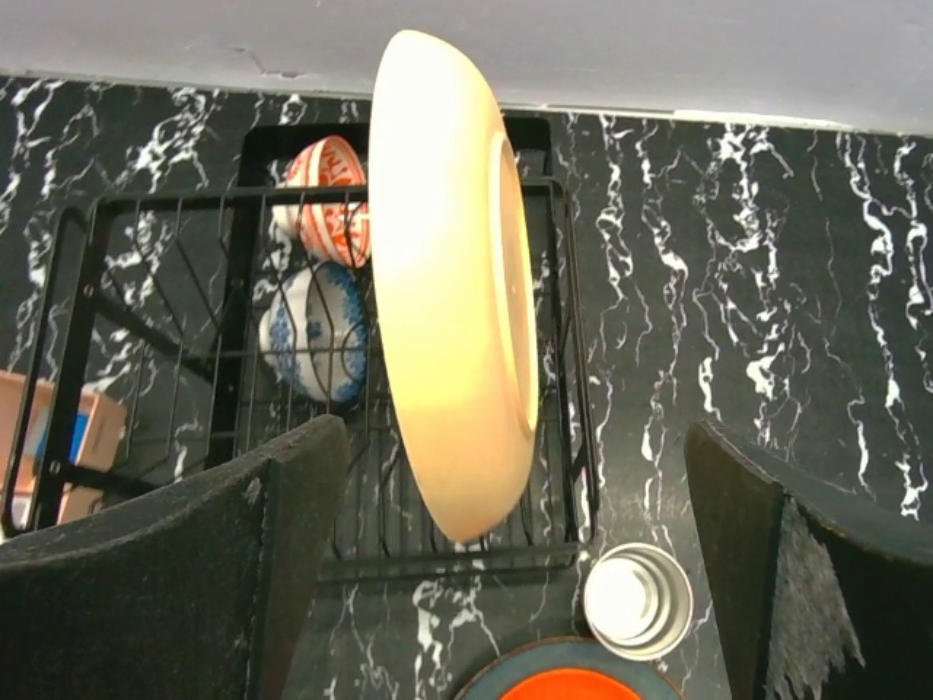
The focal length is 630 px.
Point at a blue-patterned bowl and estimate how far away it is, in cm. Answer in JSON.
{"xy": [333, 343], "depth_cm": 53.9}
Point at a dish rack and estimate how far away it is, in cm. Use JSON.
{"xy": [174, 266], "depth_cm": 60.4}
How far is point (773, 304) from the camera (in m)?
0.618
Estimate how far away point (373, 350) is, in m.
0.585
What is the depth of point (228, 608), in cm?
9.4
